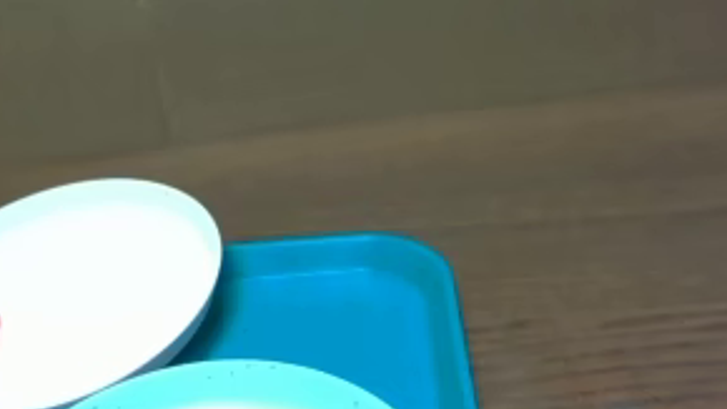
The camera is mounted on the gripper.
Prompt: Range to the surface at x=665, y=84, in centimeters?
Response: 62.2 cm

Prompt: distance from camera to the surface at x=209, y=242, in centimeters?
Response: 44.2 cm

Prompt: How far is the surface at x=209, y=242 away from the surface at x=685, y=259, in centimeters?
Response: 23.9 cm

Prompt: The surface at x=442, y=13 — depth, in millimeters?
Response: 600 mm

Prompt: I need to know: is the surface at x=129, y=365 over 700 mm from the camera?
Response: Nope

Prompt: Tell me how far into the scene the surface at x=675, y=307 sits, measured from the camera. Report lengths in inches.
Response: 16.1 in

